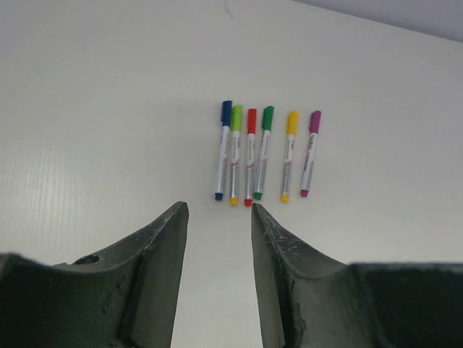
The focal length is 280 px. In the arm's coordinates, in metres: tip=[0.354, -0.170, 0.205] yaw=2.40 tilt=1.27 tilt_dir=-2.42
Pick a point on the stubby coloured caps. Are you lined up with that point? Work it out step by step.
Stubby coloured caps: at (268, 116)
Going straight down, the gripper lands at: (181, 253)
Gap right in the image ~ 0.107 m
Gap up in the image ~ 0.191 m
Image right, in the arm's axes = (cos(yaw), sin(yaw)) = (cos(2.40), sin(2.40)) = (-0.737, 0.675)
Image up, in the arm's axes = (-sin(yaw), cos(yaw)) = (-0.675, -0.737)
Move = gap right * image right + gap up * image up = 0.107 * (-0.737, 0.675) + 0.191 * (-0.675, -0.737) = (-0.208, -0.069) m
Target = tip + move = (0.354, -0.170) + (-0.208, -0.069) = (0.146, -0.239) m
Length of the move = sqrt((-0.208)**2 + (-0.069)**2) = 0.219 m
Lined up (within 0.02 m)? 0.219 >= 0.02, so no
